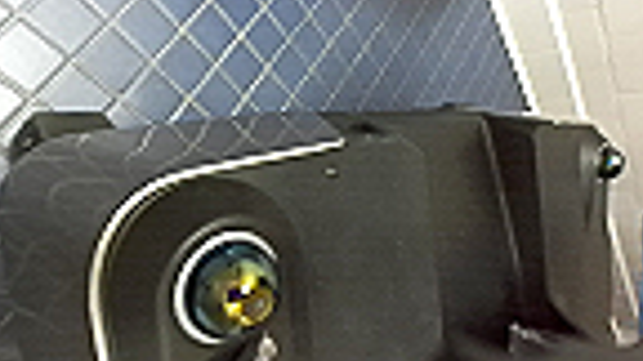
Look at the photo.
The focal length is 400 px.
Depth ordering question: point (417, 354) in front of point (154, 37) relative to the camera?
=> yes
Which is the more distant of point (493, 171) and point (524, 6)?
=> point (524, 6)
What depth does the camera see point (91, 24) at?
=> roughly 15.4 inches
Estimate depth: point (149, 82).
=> roughly 16.7 inches
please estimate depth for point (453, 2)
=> roughly 29.7 inches
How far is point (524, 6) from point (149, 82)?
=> roughly 30.4 inches
